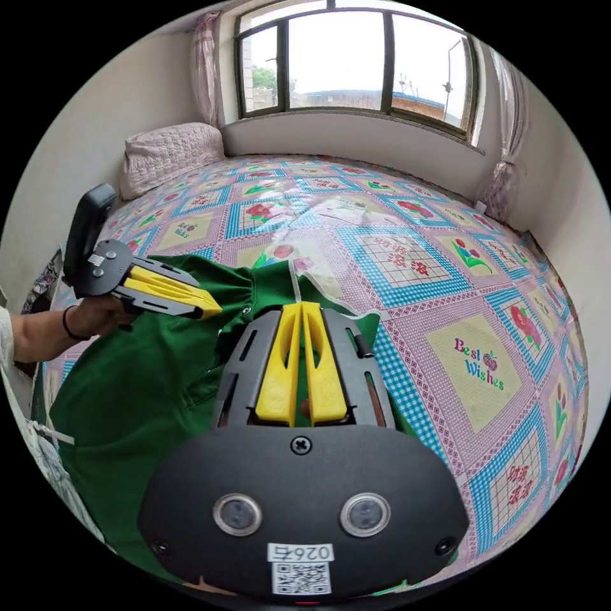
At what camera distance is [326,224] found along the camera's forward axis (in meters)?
0.444

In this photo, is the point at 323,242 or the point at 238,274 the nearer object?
the point at 238,274

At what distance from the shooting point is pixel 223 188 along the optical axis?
695 mm

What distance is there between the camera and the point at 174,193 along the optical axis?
783 millimetres

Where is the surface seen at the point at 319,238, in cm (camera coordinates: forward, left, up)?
(40.3, -2.9, 16.3)

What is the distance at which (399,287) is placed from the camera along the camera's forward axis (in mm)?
313

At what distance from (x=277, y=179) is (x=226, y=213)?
38.8 cm

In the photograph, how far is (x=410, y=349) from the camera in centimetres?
24.0

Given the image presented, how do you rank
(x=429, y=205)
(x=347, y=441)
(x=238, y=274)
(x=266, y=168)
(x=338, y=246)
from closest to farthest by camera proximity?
(x=347, y=441)
(x=238, y=274)
(x=338, y=246)
(x=429, y=205)
(x=266, y=168)

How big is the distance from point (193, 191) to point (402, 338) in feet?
3.692

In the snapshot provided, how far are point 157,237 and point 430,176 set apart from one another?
1599mm

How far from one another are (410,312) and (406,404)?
154 millimetres

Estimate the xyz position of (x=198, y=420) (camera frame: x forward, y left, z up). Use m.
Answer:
(0.176, 0.136, -0.140)

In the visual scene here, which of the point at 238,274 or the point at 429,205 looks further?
the point at 429,205

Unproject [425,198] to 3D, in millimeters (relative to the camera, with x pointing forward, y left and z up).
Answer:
(658, -568, 528)

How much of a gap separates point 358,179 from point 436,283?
0.722m

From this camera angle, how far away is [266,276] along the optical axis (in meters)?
0.283

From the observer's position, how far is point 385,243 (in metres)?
0.396

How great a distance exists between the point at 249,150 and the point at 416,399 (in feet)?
7.051

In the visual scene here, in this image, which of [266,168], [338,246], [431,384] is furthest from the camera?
[266,168]

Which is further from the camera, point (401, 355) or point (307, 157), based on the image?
point (307, 157)

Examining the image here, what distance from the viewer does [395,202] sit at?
0.574 m

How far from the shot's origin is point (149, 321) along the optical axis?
0.859ft
